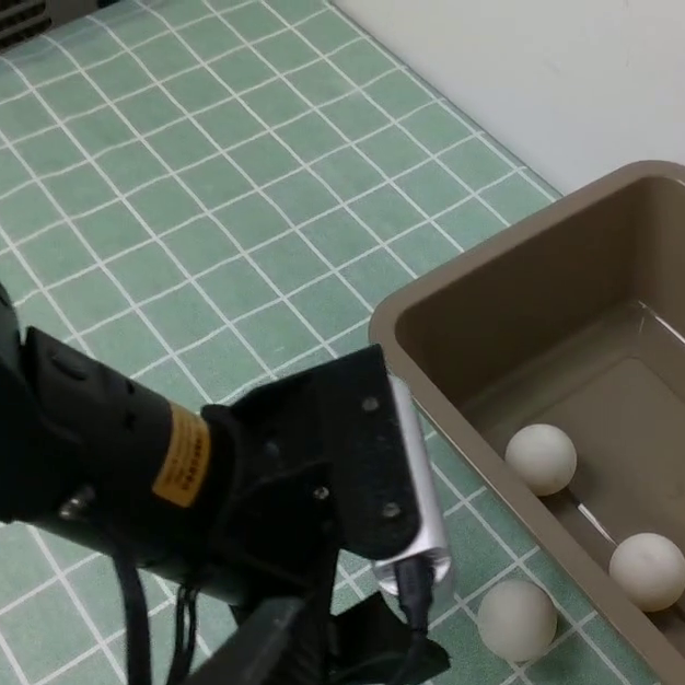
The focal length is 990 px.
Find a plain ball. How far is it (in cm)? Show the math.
Pixel: (645, 565)
Edges: (626, 538), (676, 601)
Size in pixels = √((676 - 626)² + (601 - 538)²) = 80 px
Actual size ≈ 4.0 cm
Depth = focal length · actual size / size in pixels = 990 · 4.0 / 80 = 49.5 cm
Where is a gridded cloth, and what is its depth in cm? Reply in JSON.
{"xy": [202, 173], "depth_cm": 70.4}
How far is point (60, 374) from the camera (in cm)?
28.7
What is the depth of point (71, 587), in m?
0.521
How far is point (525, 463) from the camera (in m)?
0.535
